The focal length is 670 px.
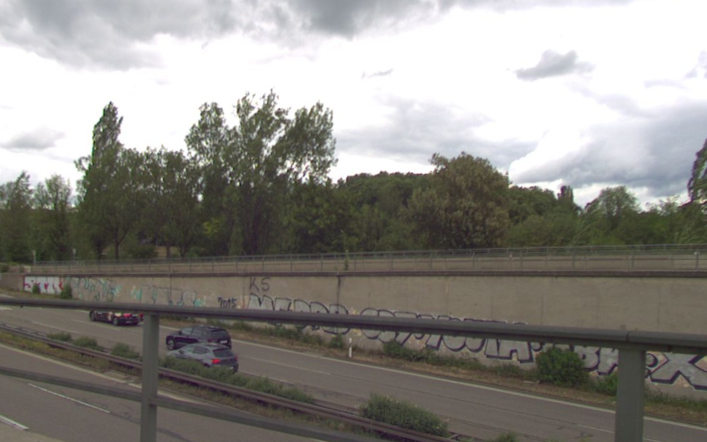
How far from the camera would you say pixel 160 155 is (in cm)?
6331

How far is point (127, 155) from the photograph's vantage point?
70.9m

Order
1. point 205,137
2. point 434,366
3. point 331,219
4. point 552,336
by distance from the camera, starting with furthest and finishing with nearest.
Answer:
point 205,137 → point 331,219 → point 434,366 → point 552,336

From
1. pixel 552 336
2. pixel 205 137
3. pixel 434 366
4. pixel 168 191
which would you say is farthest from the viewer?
pixel 205 137

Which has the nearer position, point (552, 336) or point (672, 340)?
point (672, 340)

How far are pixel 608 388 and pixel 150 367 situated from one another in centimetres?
2066

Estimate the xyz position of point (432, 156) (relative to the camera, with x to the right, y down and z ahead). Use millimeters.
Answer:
(5509, -4502, 49437)

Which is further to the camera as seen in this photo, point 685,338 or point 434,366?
point 434,366

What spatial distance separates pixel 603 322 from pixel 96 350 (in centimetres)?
2430

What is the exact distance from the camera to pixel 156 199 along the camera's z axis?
60367mm

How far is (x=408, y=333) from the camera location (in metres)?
38.3

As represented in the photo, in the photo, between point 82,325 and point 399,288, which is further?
point 82,325

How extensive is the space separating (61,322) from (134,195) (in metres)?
16.8

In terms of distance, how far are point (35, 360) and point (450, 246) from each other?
90.6ft

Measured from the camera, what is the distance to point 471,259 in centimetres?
4342

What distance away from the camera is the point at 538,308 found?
3436 centimetres

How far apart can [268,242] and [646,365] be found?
4199cm

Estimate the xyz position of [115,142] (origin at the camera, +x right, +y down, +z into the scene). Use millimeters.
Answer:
(-26029, -8437, 70747)

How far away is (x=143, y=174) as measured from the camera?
6026 cm

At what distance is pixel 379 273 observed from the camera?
39.4 meters

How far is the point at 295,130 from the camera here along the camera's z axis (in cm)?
6419

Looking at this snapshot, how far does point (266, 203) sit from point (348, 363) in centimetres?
2758

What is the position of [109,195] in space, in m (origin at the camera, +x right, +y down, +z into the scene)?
(-25.87, -2.71, 68.60)
